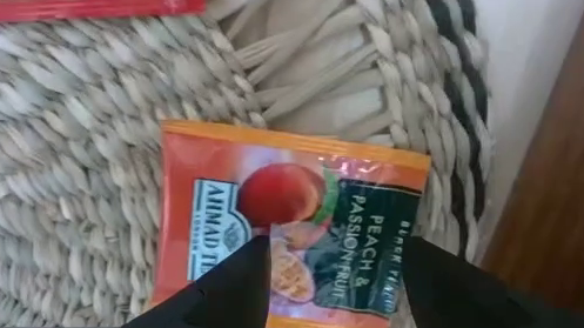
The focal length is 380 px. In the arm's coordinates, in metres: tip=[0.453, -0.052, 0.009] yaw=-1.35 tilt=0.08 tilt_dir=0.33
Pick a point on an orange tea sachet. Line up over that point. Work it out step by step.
Orange tea sachet: at (324, 193)
Going straight down, the gripper lands at: (336, 239)
Error right in the picture ≈ -0.004 m
Error up in the picture ≈ 0.014 m
Picture right, in the arm's axes = (cos(yaw), sin(yaw)) = (cos(-1.35), sin(-1.35)) = (0.219, -0.976)
Picture up, in the arm's axes = (-sin(yaw), cos(yaw)) = (0.976, 0.219)
Move = error right × picture right + error up × picture up = -0.004 × (0.219, -0.976) + 0.014 × (0.976, 0.219) = (0.013, 0.007) m
Target = tip + move = (0.453, -0.052) + (0.013, 0.007) = (0.466, -0.045) m
Length of the move = √(0.013² + 0.007²) = 0.015 m
Already lined up (within 0.02 m)? 0.015 < 0.02, so yes
